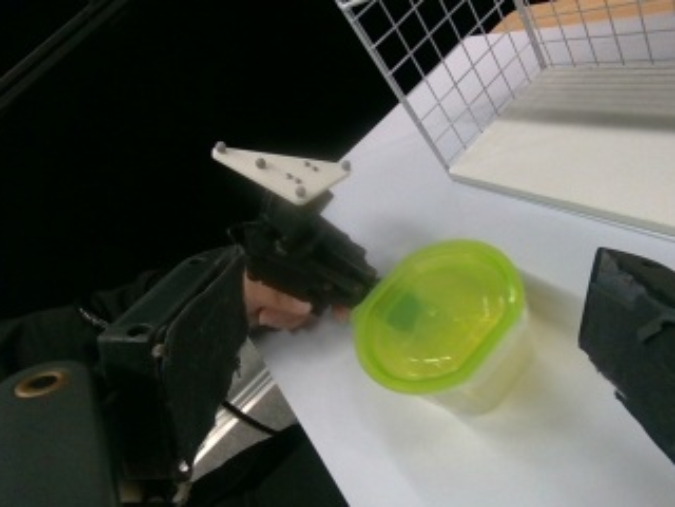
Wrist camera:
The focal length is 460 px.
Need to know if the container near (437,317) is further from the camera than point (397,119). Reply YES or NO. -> NO
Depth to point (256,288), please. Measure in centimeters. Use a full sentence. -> From the viewpoint of this photo, point (256,288) is 36.7 centimeters away.
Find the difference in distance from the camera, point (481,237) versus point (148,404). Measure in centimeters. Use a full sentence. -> How much farther point (481,237) is than point (148,404) from the camera: 29.9 centimeters.
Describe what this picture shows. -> A hand-held black device with a white triangular marker plate reaches toward a clear plastic tub with a bright green lid on a white table, with a wire rack behind and dark gripper jaws at the edges.
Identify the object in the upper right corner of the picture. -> It is a white wire grid rack with a flat white base.
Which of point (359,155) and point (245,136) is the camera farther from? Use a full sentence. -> Measured from the camera, the farther of point (359,155) and point (245,136) is point (245,136).
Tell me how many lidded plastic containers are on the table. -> Just one.
